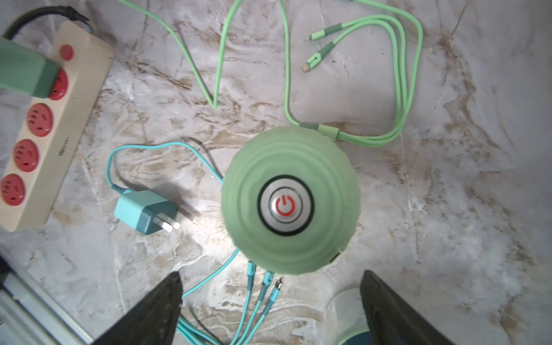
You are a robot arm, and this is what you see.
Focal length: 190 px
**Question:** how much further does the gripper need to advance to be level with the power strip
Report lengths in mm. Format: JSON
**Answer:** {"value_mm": 155}

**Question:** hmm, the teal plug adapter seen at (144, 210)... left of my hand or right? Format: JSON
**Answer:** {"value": "left"}

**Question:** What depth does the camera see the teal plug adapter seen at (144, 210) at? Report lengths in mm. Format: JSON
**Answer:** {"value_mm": 193}

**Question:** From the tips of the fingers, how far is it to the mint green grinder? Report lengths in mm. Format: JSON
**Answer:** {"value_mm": 43}

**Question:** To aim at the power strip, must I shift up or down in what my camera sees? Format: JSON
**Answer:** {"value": "up"}

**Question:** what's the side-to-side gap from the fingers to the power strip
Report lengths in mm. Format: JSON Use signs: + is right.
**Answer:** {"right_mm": -255}

